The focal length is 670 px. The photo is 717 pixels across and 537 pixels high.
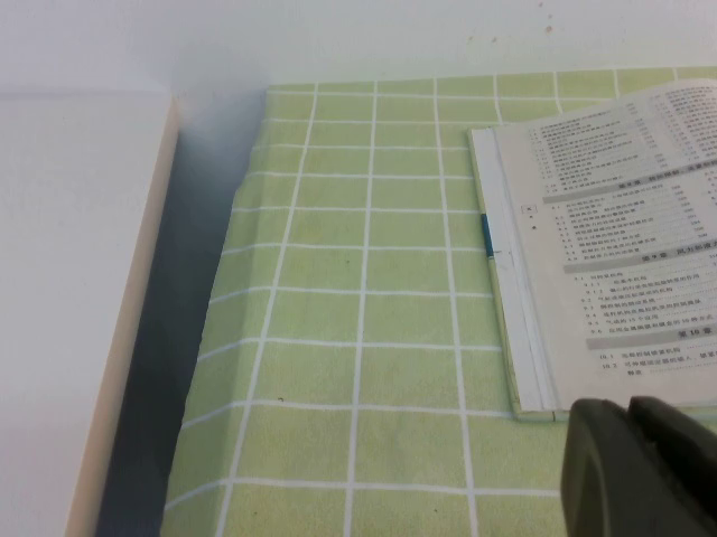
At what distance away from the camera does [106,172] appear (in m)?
0.509

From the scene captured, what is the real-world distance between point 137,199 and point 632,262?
32.8 centimetres

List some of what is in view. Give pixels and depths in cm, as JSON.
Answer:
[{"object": "book", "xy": [605, 257], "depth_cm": 38.5}, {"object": "white panel", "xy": [67, 281], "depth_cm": 41.8}]

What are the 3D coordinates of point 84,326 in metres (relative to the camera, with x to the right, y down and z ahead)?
(-0.154, 0.028, 0.388)

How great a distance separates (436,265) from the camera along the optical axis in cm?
40.7

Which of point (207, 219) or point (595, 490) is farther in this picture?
point (207, 219)

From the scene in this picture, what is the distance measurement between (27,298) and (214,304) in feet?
0.372

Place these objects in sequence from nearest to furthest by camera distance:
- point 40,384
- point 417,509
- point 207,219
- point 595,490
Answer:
1. point 595,490
2. point 417,509
3. point 40,384
4. point 207,219

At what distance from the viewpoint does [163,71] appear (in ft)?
1.904

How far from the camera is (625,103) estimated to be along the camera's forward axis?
492mm

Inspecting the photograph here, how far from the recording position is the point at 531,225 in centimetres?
42.3

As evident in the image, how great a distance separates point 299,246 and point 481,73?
0.845 feet

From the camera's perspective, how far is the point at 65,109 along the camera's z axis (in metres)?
0.587

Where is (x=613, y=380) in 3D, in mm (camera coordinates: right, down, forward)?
(123, 49, 325)

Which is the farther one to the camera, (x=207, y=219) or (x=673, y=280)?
(x=207, y=219)

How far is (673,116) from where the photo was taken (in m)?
0.457

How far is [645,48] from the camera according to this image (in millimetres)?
558

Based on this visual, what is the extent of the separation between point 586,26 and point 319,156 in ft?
0.792
